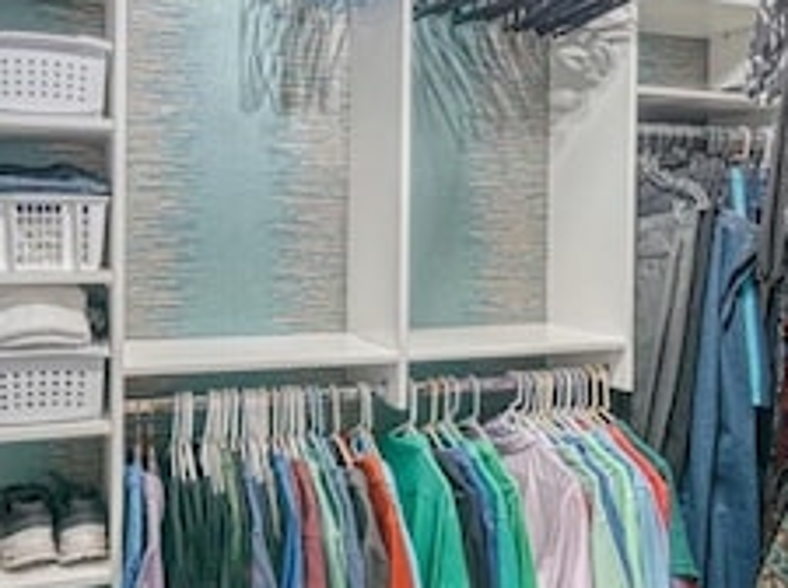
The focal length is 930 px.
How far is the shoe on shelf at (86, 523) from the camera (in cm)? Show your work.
Edge pixels: (83, 484), (83, 563)
True size ≈ 15.3 cm
Size in pixels = 563 - 484 = 79 px
Depth = focal length × true size / size in pixels = 930 × 15.3 / 79 = 180.1 cm
